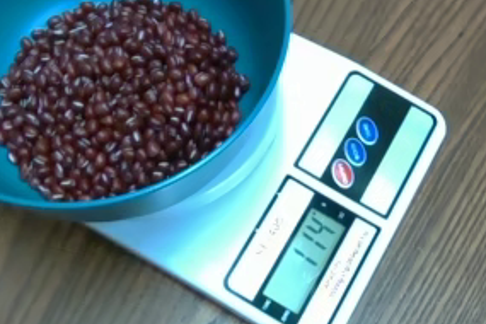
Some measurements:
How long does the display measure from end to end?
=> 2.0 inches
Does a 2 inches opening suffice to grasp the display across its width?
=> Yes
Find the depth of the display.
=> 11.0 inches
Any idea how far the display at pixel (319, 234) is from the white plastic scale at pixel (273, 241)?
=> 0.9 inches
